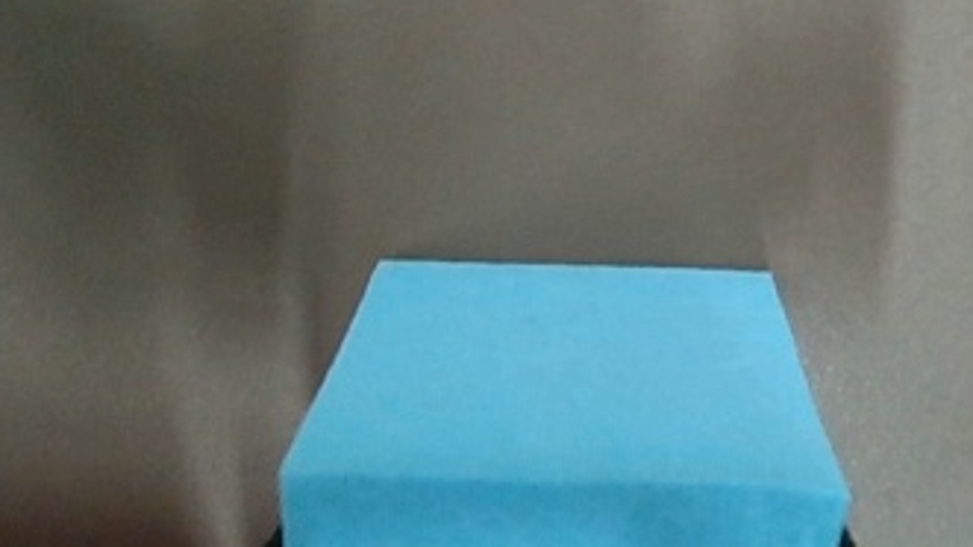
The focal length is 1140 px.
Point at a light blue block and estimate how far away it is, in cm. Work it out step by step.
Location: (565, 501)
Endpoints: (286, 536), (839, 536)
Apparent span = 839 − 286 = 553 px
True span ≈ 5.6 cm
Depth = focal length × true span / apparent span = 1140 × 5.6 / 553 = 11.5 cm
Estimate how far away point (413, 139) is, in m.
0.167
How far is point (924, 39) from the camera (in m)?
0.168
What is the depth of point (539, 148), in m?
0.168
